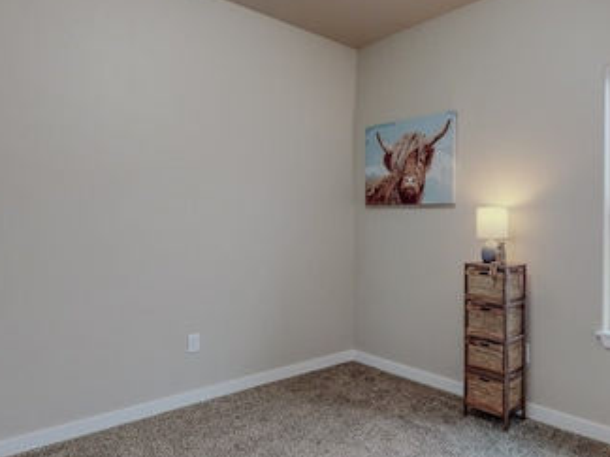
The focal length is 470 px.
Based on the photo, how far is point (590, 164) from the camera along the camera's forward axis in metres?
2.39

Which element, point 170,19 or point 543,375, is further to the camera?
point 170,19

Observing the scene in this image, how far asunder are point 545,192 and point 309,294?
6.43ft

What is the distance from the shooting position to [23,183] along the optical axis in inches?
106

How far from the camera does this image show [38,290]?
9.01 ft

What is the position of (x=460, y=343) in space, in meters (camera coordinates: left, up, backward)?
(-1.09, -0.79, -3.11)

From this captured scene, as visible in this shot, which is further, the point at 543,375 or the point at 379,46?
the point at 379,46

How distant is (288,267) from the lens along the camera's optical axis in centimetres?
369

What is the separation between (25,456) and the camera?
2632mm

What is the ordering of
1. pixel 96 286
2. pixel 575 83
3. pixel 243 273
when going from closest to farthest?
pixel 575 83 → pixel 96 286 → pixel 243 273

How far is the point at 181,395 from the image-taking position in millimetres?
3168

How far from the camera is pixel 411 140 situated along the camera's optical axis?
136 inches

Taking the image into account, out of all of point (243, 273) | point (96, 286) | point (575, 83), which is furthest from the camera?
point (243, 273)

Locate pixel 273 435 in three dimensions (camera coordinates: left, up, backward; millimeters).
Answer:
(144, -1144, -2671)

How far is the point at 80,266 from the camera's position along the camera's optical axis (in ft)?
9.37

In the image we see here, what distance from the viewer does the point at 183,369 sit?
3.19 m

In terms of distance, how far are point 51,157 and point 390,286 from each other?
2376 millimetres

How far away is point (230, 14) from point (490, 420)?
10.4 feet

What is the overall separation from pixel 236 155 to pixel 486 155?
1727 mm

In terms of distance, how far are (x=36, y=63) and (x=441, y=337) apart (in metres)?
2.93

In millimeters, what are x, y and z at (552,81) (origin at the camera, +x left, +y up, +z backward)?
(-1478, 874, -2565)

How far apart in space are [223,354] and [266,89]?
6.29ft

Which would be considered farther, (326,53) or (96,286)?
(326,53)
